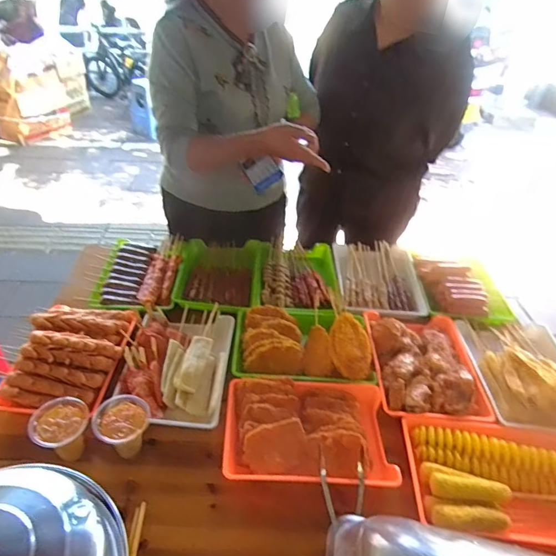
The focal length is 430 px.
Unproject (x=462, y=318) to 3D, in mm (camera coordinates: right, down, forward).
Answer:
(442, 99, 1063)

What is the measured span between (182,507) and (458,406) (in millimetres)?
538

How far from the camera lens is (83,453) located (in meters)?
0.74

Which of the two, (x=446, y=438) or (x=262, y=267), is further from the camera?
(x=262, y=267)

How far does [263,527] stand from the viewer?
67.8 centimetres

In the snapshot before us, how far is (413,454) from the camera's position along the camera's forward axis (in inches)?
30.06

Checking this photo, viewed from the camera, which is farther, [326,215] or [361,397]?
[326,215]

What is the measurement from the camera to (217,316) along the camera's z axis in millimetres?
996

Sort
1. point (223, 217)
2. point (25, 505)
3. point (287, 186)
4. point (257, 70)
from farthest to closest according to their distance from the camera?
point (287, 186), point (223, 217), point (257, 70), point (25, 505)

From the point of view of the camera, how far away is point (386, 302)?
44.07 inches

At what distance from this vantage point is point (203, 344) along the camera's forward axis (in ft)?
2.94

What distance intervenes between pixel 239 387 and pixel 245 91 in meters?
0.70

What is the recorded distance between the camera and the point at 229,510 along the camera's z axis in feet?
2.27

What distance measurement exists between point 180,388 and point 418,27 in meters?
1.09

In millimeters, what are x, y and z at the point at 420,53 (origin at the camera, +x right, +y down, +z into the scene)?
(377, -599, 1219)

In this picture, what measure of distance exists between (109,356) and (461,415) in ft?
2.28

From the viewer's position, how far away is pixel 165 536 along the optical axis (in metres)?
0.65

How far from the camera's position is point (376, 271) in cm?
121.4

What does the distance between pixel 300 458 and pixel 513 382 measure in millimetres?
460

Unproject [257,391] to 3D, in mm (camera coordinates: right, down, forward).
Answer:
(-41, 220, 818)

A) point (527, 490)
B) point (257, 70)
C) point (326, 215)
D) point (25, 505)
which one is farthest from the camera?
point (326, 215)

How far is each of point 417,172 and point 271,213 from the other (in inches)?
19.40

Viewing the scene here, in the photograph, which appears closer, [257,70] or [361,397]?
[361,397]
